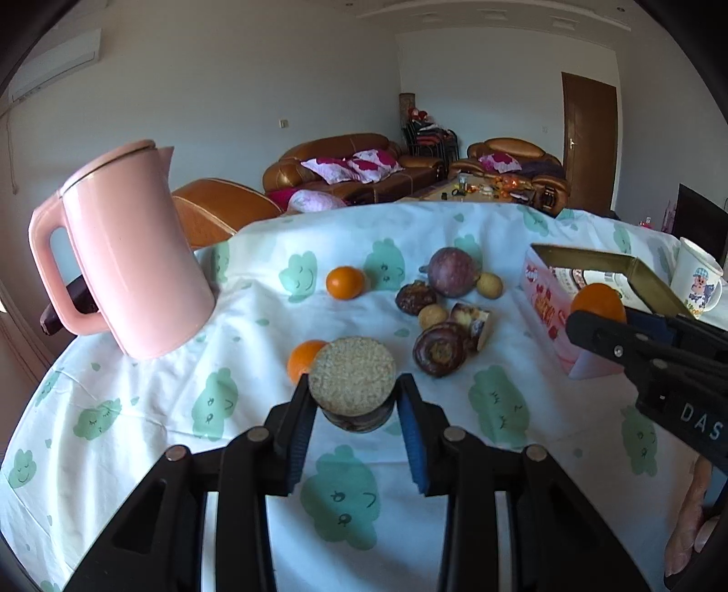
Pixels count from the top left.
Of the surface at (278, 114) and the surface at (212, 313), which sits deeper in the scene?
surface at (278, 114)
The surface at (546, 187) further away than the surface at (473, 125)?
no
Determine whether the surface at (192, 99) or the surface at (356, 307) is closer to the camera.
surface at (356, 307)
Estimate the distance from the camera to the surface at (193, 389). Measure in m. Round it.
0.2
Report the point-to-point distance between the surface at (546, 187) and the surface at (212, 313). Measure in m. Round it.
3.5
